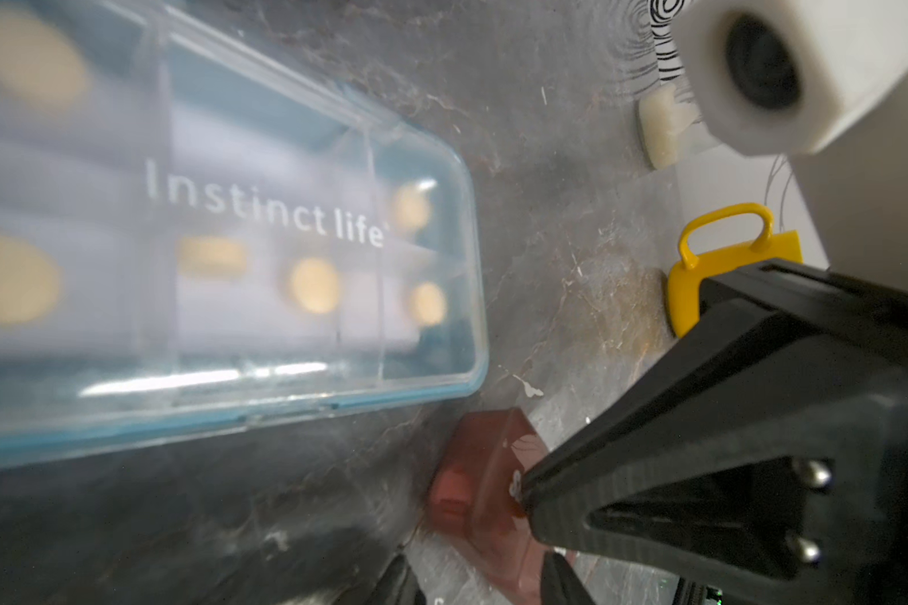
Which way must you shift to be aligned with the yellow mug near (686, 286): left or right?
right
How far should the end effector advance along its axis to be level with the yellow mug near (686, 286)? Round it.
0.26 m
